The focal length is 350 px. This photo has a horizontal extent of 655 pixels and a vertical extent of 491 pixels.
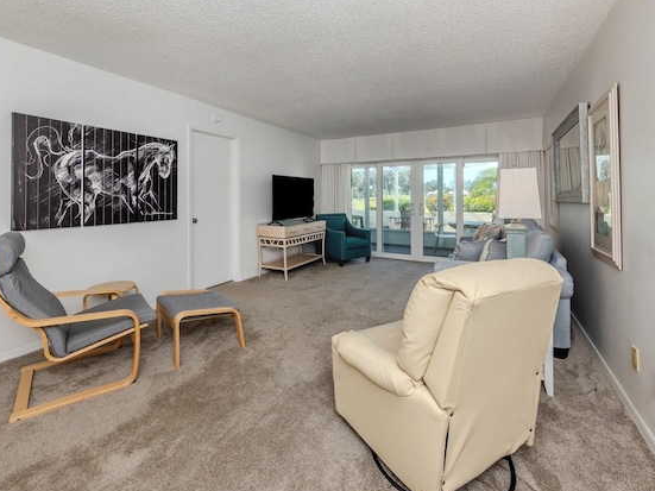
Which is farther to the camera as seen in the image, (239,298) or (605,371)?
(239,298)

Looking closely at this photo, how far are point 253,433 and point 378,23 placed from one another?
2.62 meters

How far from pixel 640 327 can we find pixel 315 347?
6.35ft

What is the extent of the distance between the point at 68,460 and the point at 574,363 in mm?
3034

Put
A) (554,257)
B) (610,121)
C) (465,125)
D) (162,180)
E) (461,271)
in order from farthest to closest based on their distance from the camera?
(465,125), (162,180), (554,257), (610,121), (461,271)

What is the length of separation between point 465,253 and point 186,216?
3.05m

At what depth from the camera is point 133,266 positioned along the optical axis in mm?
3451

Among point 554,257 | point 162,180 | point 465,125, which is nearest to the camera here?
point 554,257

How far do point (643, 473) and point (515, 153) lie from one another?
492cm

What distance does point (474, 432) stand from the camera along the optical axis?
1.31 m

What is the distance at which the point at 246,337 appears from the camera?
116 inches

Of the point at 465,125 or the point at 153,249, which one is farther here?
the point at 465,125

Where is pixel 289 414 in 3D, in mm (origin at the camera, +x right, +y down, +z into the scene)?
(-208, 913, 1874)

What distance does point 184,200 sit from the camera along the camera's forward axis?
3.99 metres

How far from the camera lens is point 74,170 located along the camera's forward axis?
283cm

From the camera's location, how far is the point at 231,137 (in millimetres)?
4719

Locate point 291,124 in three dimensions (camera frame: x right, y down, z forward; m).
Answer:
(-0.57, -1.88, 5.49)

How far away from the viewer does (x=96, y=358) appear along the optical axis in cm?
250

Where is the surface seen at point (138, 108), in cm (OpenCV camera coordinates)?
(-189, -136, 346)

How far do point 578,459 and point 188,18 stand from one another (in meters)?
3.21

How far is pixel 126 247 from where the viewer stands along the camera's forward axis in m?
3.36

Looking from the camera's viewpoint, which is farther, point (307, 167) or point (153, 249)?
point (307, 167)

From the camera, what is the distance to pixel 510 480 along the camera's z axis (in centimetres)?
144
